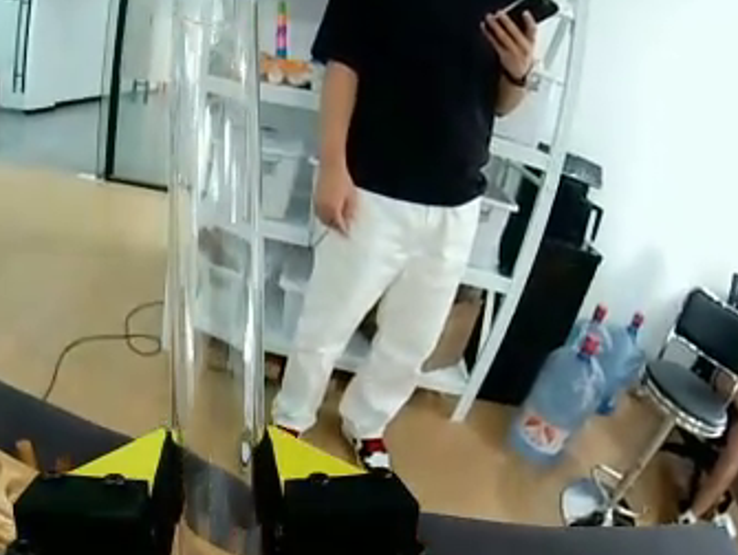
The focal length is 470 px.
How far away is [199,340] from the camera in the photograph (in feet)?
0.303

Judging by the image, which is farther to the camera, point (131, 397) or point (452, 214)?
point (131, 397)

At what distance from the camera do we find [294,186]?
143.1 centimetres

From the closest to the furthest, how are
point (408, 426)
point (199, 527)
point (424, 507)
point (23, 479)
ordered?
point (199, 527) → point (23, 479) → point (424, 507) → point (408, 426)

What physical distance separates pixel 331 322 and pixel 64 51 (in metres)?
3.461

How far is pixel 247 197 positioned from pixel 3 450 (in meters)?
0.341

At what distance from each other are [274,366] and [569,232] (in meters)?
1.263

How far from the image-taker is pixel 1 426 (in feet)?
0.927

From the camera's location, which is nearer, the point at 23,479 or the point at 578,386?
the point at 23,479

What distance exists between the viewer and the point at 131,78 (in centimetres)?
288.4

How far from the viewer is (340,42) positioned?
89.1 cm

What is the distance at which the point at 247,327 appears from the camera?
0.098 m

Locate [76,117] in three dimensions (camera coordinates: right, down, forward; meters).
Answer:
(-2.359, -1.363, 3.145)

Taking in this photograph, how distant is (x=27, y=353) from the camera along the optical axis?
4.381 ft

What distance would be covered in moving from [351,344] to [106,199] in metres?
2.179

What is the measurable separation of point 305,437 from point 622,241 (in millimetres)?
1613

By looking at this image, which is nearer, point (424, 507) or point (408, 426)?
point (424, 507)

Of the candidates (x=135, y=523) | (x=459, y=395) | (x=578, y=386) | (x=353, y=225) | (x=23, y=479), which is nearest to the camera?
(x=135, y=523)

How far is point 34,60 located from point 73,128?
30.16 inches

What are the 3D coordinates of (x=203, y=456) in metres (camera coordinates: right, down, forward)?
(-0.033, 0.039, 0.089)

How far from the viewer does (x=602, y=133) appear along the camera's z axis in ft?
5.752

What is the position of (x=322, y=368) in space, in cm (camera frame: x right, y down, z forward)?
(-12.2, 25.2, 127.4)

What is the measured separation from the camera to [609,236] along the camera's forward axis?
192.5 cm
